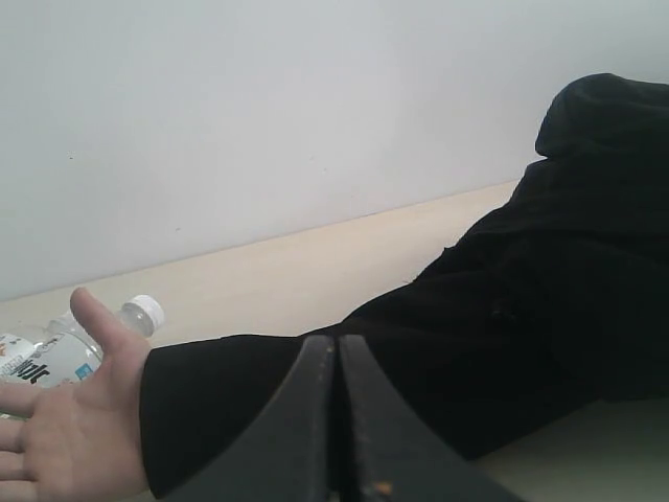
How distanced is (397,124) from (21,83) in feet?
1.46

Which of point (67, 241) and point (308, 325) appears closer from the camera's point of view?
point (308, 325)

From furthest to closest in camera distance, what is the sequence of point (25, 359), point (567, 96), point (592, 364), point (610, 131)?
point (25, 359) → point (567, 96) → point (610, 131) → point (592, 364)

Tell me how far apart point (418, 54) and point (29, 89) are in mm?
457

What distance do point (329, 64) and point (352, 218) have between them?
0.693 feet

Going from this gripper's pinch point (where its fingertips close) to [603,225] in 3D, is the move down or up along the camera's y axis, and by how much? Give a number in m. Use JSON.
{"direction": "up", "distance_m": 0.035}

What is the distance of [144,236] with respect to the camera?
0.69 meters

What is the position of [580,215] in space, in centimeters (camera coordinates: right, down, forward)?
(14.8, -0.9, 31.1)

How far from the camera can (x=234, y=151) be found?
65.8 cm

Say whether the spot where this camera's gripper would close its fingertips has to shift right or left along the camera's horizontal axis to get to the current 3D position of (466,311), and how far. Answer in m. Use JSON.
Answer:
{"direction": "right", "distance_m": 0.079}

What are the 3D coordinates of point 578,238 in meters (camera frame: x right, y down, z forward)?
(0.140, 0.005, 0.296)

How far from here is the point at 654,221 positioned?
28.3cm

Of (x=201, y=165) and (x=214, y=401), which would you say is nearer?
(x=214, y=401)

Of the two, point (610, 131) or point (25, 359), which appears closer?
point (610, 131)

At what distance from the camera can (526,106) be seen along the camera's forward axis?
0.70 meters

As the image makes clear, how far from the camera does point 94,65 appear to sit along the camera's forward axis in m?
0.59

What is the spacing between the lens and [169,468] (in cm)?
24.5

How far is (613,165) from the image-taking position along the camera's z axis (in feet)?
1.05

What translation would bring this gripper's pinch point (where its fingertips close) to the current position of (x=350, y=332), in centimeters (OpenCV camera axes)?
(1.1, 2.6, 17.4)

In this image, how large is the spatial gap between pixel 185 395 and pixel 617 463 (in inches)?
10.31

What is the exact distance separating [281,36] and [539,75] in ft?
1.12

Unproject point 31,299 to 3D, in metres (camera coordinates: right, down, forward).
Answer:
(-0.391, 0.090, 0.677)

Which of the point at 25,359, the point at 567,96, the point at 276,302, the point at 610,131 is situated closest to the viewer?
the point at 610,131

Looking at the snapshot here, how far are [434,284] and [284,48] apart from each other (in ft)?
1.31

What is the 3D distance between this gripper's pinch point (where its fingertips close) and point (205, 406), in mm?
155

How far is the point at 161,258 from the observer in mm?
706

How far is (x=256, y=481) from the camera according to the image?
0.209 ft
